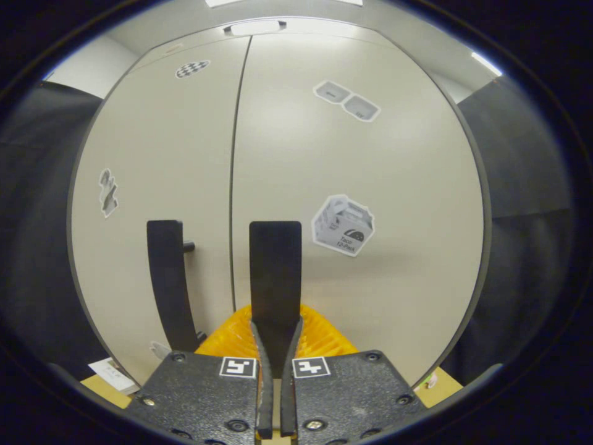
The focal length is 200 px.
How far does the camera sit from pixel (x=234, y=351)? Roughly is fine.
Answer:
The camera is 7 cm from pixel (x=234, y=351).
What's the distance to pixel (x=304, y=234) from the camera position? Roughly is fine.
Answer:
That's 15 cm.
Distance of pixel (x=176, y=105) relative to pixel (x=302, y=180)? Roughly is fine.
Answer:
Approximately 17 cm.
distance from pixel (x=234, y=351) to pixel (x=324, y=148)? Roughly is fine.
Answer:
My estimate is 17 cm.
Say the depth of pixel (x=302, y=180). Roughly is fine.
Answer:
Roughly 15 cm.
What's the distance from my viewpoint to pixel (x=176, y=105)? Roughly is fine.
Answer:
Maybe 15 cm.
